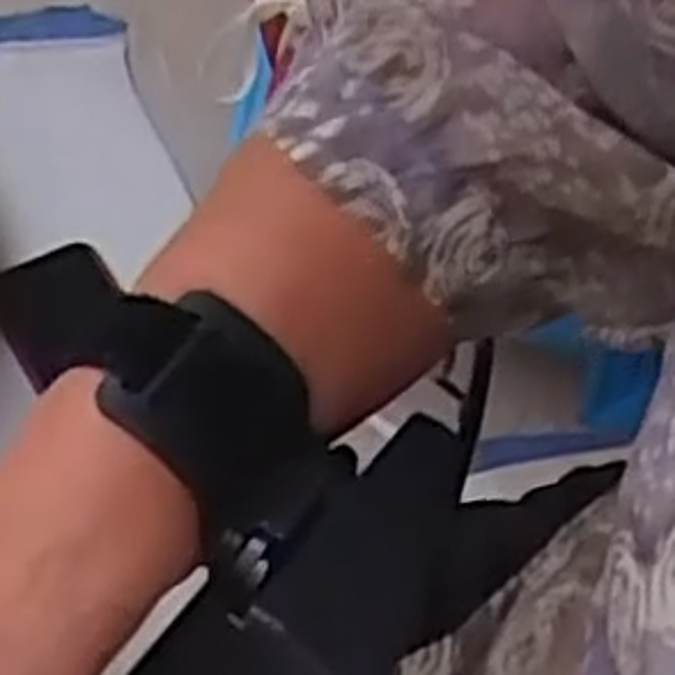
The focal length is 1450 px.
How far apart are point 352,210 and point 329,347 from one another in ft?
0.10

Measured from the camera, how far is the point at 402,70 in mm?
315

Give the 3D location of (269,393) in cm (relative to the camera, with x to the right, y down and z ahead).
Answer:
(-1.4, 1.2, 30.8)

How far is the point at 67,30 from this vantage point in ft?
3.66

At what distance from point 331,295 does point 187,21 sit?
0.89m

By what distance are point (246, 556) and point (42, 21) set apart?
34.53 inches

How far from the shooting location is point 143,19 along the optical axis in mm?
1147

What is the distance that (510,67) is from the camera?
0.31m

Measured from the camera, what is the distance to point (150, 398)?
0.967 ft

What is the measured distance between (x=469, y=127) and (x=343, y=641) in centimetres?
11.0

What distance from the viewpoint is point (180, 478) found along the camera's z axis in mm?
298

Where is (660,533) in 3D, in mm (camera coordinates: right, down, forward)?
(58, 35, 272)

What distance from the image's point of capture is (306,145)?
1.046ft

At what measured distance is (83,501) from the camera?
0.958 ft

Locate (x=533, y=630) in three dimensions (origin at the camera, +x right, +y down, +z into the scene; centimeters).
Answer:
(4.9, 7.3, 37.6)

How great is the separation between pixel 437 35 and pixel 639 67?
0.04m

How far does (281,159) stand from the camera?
0.32m
